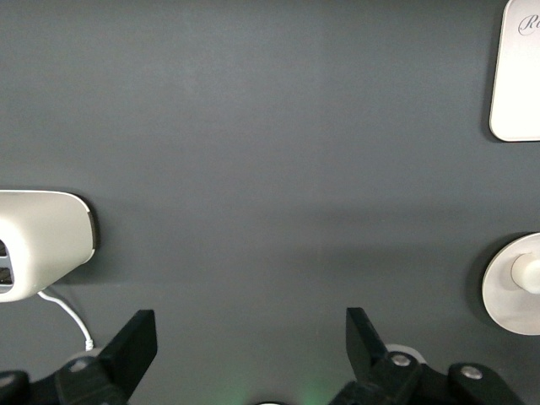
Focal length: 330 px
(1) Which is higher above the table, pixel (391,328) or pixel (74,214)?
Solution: pixel (74,214)
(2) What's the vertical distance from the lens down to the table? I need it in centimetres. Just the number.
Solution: 55.2
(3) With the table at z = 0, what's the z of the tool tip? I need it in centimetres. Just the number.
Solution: 40.7
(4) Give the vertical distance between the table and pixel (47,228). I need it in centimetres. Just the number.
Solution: 11.0
